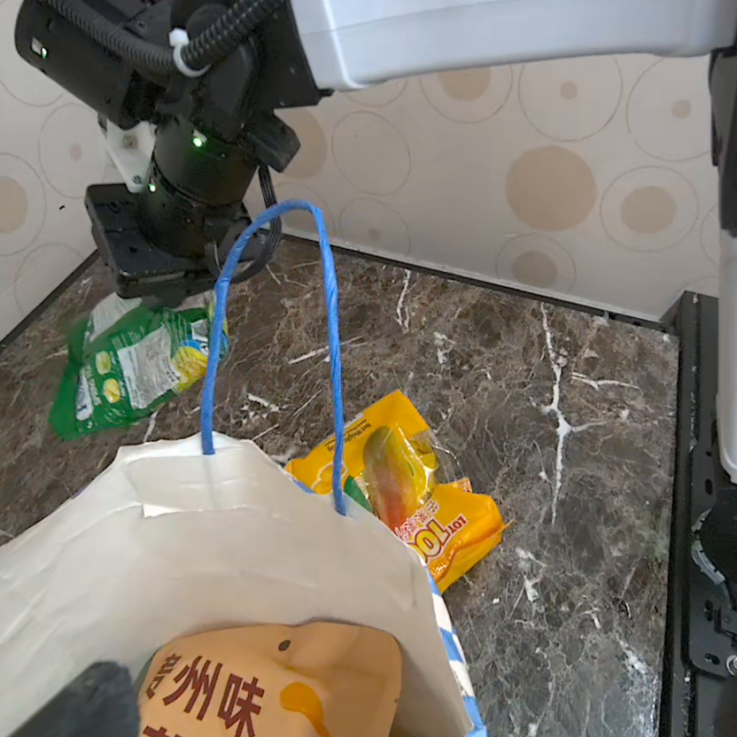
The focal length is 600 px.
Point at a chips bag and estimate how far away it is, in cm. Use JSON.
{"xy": [401, 478], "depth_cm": 48.8}
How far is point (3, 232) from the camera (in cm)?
66.3
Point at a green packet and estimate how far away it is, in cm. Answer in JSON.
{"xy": [135, 349], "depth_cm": 49.0}
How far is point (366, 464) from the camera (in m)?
0.484
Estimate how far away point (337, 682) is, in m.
0.316
